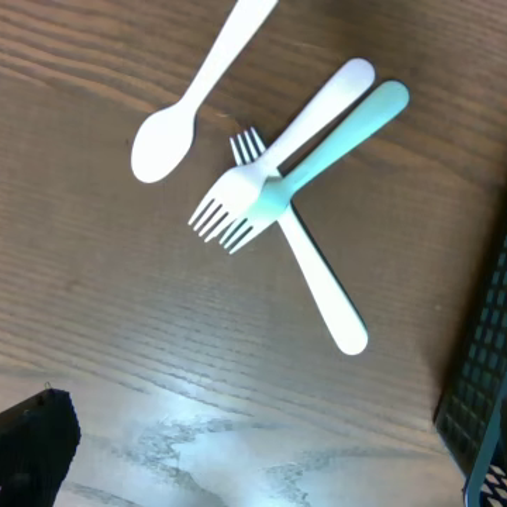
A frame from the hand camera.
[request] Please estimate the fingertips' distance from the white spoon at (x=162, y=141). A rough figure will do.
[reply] Around 0.24 meters
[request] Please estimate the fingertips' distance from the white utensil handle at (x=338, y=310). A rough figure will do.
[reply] Around 0.21 meters
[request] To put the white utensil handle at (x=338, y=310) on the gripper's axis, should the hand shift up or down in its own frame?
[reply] Down
